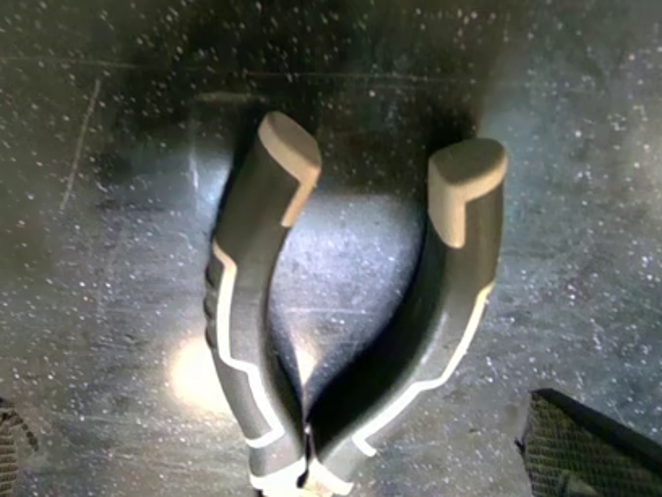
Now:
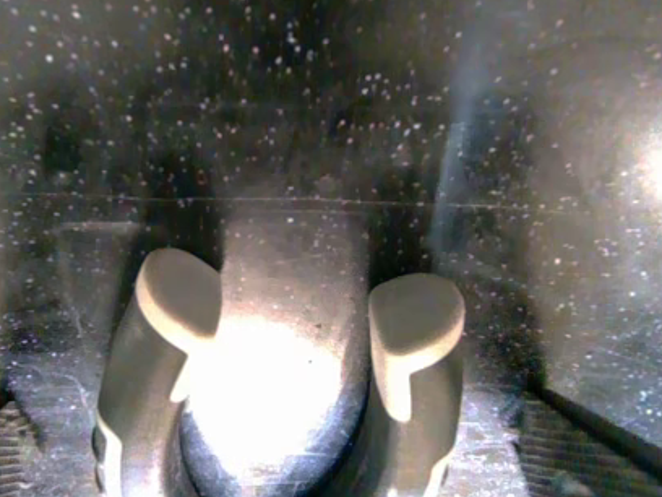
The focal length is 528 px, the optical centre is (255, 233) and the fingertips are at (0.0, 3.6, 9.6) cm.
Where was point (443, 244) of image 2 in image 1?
[489, 117]
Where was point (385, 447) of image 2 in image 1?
[441, 279]
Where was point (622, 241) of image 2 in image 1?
[629, 117]
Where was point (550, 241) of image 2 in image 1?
[573, 116]
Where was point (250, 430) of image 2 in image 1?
[321, 291]
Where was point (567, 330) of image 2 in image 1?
[583, 197]
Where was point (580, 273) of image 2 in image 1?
[595, 145]
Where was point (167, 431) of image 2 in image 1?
[272, 260]
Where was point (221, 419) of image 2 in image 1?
[300, 278]
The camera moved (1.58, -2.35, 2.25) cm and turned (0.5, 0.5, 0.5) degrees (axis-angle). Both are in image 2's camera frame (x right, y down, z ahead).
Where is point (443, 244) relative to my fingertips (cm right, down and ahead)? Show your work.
Same point in image 1: (489, 117)
Lens distortion: small
Without the rotation = (489, 117) rotated by (-0.5, -0.5, -0.5) degrees = (482, 120)
Disparity in y = 120 - 244 = -124 px
Pixels from centre = 120 - 233 = -113 px
Depth = (focal length * move down - pixels from centre * move ahead) / disparity = (528 * (-2.35) - (-113) * 2.25) / (-124) = (-1240.8 - (-254.25)) / (-124) = -986.55 / (-124) = 8.0 cm
Right of the camera = (x - centre x) * depth / focal length = (443 - 255) * 8.0 / 528 = 2.8 cm
Down from the camera = (y - centre y) * depth / focal length = (244 - 233) * 8.0 / 528 = 0.2 cm
From the fingertips = (right, down, depth) - fingertips = (2.8, 0.2, 8.0) - (0.0, 3.6, 9.6) = (2.8, -3.4, -1.6) cm
Between the fingers? no
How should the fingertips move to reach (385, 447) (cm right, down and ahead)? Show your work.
Same point in image 1: (441, 279)
Lens distortion: small
Without the rotation = (441, 279) rotated by (-0.5, -0.5, -0.5) degrees = (436, 282)
Disparity in y = 282 - 447 = -165 px
Pixels from centre = 282 - 233 = 49 px
Depth = (focal length * move down - pixels from centre * move ahead) / disparity = (528 * (-2.35) - 49 * 2.25) / (-165) = (-1240.8 - 110.25) / (-165) = -1351.05 / (-165) = 8.2 cm
Right of the camera = (x - centre x) * depth / focal length = (385 - 255) * 8.2 / 528 = 2.0 cm
Down from the camera = (y - centre y) * depth / focal length = (447 - 233) * 8.2 / 528 = 3.3 cm
From the fingertips = (right, down, depth) - fingertips = (2.0, 3.3, 8.2) - (0.0, 3.6, 9.6) = (2.0, -0.3, -1.4) cm
Between the fingers? maybe
